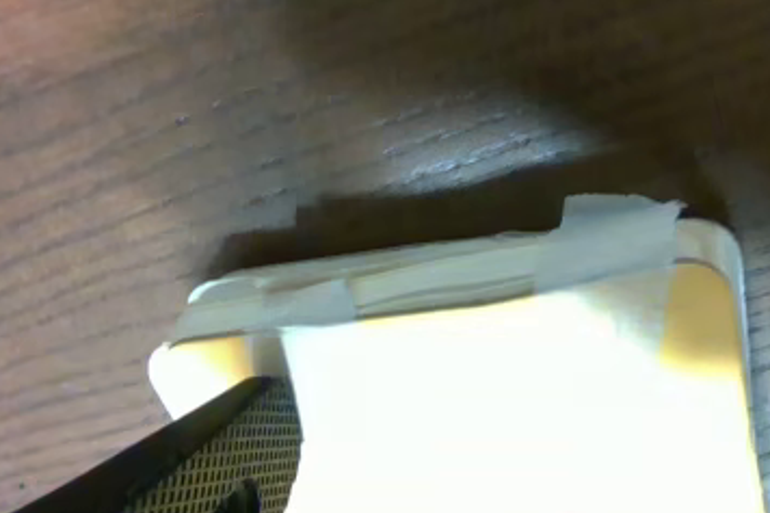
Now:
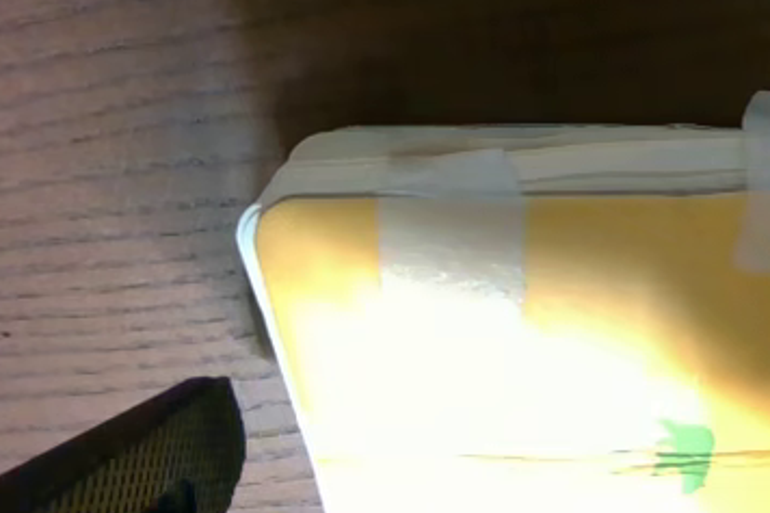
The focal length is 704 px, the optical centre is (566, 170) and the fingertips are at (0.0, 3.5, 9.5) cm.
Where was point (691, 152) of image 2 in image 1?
[497, 262]
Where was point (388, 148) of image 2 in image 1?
[261, 287]
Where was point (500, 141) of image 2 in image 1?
[351, 270]
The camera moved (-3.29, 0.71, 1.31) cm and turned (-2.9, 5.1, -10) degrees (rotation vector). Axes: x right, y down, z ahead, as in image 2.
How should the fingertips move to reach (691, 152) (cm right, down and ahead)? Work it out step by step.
Same point in image 1: (497, 262)
Lens distortion: small
With the camera's turn undone = (497, 262) rotated by (2.9, -5.1, 10) degrees = (422, 208)
Parallax in x = 422 - 691 = -269 px
Pixels from centre = 422 - 566 = -144 px
Depth = (focal length * move right - pixels from centre * move ahead) / parallax = (704 * (-3.29) - (-144) * 1.31) / (-269) = (-2316.16 - (-188.64)) / (-269) = -2127.52 / (-269) = 7.9 cm
Right of the camera = (x - centre x) * depth / focal length = (691 - 566) * 7.9 / 704 = 1.4 cm
Down from the camera = (y - centre y) * depth / focal length = (152 - 170) * 7.9 / 704 = -0.2 cm
Offset = (right, down, depth) - fingertips = (1.4, -0.2, 7.9) - (0.0, 3.5, 9.5) = (1.4, -3.7, -1.6) cm
If I closed now, would that point be between the fingertips? no
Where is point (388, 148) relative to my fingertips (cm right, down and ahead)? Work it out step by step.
Same point in image 1: (261, 287)
Lens distortion: small
With the camera's turn undone = (261, 287) rotated by (2.9, -5.1, 10) degrees = (172, 193)
Parallax in x = 172 - 388 = -216 px
Pixels from centre = 172 - 566 = -394 px
Depth = (focal length * move right - pixels from centre * move ahead) / parallax = (704 * (-3.29) - (-394) * 1.31) / (-216) = (-2316.16 - (-516.14)) / (-216) = -1800.02 / (-216) = 8.3 cm
Right of the camera = (x - centre x) * depth / focal length = (388 - 566) * 8.3 / 704 = -2.1 cm
Down from the camera = (y - centre y) * depth / focal length = (148 - 170) * 8.3 / 704 = -0.3 cm
Offset = (right, down, depth) - fingertips = (-2.1, -0.3, 8.3) - (0.0, 3.5, 9.5) = (-2.1, -3.8, -1.2) cm
If I closed now, would that point be between the fingertips? no
